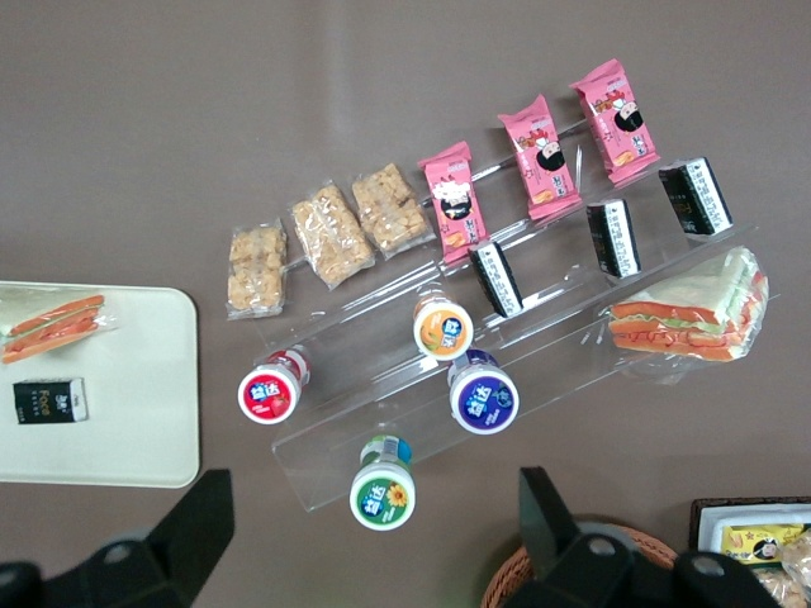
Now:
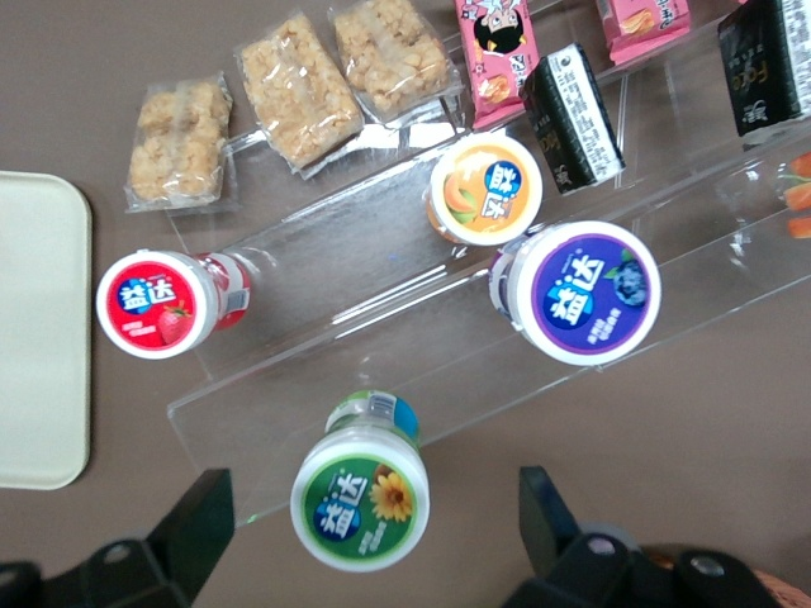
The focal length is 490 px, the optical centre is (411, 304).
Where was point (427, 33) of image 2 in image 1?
[413, 199]
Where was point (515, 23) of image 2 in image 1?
[466, 200]
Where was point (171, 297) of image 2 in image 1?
[277, 392]
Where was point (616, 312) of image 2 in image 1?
[498, 410]
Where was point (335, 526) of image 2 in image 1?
[371, 509]
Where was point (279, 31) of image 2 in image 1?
[317, 195]
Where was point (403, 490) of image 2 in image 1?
[402, 492]
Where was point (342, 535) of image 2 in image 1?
[374, 513]
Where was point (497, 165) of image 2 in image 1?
[448, 320]
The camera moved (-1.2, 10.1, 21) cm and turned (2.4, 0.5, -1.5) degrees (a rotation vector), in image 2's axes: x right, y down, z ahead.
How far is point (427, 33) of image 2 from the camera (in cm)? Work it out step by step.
In image 1: (413, 199)
Lens distortion: small
Without the rotation = (413, 199) rotated by (-2.4, -0.5, 1.5) degrees = (411, 220)
Shift in y = 220 - 33 = 187 px
Pixels from centre = 220 - 304 = -84 px
Depth = (focal length * move down - pixels from centre * move ahead) / shift = (490 * 10.1 - (-84) * 21) / 187 = (4949 - (-1764)) / 187 = 6713 / 187 = 35.9 cm
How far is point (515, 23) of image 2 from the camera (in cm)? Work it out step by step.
In image 1: (466, 200)
Lens distortion: small
Without the rotation = (466, 200) rotated by (-2.4, -0.5, 1.5) degrees = (464, 223)
Shift in y = 223 - 23 = 200 px
Pixels from centre = 223 - 304 = -81 px
Depth = (focal length * move down - pixels from centre * move ahead) / shift = (490 * 10.1 - (-81) * 21) / 200 = (4949 - (-1701)) / 200 = 6650 / 200 = 33.2 cm
